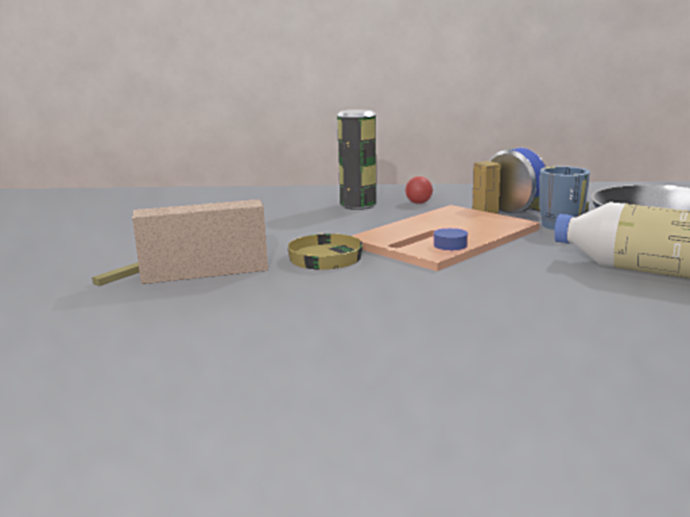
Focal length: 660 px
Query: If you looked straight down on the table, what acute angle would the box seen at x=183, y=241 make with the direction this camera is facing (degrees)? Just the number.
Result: 76
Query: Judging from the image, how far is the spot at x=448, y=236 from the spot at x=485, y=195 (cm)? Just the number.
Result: 17.8
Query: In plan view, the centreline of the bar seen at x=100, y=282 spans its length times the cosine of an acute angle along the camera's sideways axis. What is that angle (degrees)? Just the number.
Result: 52
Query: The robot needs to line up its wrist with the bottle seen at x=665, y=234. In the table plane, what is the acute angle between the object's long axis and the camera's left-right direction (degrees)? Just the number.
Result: 32
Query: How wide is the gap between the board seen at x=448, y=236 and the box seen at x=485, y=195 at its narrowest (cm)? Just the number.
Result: 0.6
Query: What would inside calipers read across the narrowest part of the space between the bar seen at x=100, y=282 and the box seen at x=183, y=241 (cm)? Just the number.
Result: 0.8
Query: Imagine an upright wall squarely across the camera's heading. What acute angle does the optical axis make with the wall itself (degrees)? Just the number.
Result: 71
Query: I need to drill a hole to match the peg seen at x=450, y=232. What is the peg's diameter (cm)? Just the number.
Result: 3.7
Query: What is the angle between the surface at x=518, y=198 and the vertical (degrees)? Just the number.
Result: 1
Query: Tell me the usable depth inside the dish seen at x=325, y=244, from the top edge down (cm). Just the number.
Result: 1.3
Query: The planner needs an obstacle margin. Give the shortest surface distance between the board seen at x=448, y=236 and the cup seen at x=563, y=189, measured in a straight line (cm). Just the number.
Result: 1.1
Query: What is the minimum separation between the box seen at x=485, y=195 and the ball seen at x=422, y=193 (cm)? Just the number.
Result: 6.8
